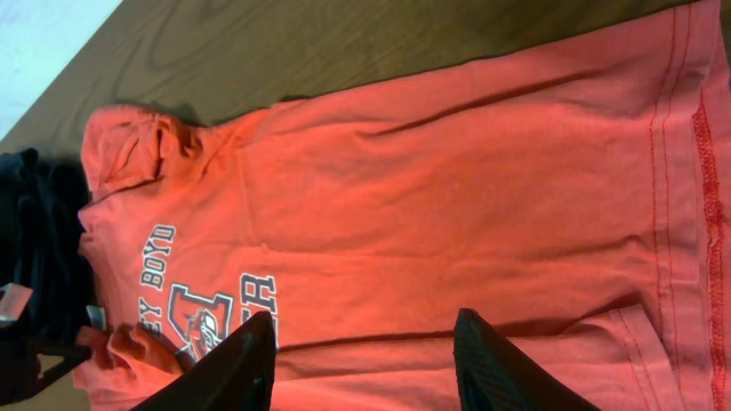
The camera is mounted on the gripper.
<question>remaining TCP advance to the orange-red garment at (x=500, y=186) in centimeters? Format: JSON</question>
<answer>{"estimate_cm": 17.3}</answer>
<question>Is the tool tip left of the orange-red garment? Format: JSON</question>
<answer>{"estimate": true}</answer>
